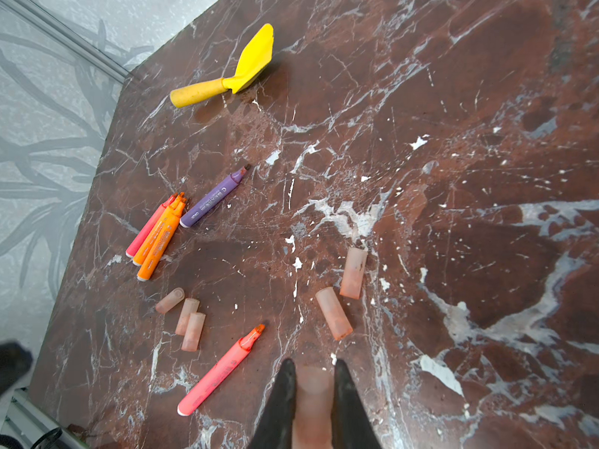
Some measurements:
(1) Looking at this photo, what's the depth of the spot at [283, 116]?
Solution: That's 0.304m.
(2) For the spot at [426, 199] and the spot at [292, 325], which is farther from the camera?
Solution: The spot at [292, 325], by depth.
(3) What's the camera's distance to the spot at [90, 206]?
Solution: Around 0.576m.
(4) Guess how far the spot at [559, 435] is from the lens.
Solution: Close to 0.122m.
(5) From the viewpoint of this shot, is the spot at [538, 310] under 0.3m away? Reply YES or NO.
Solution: YES
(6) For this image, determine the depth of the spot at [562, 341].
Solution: Depth: 0.130m.
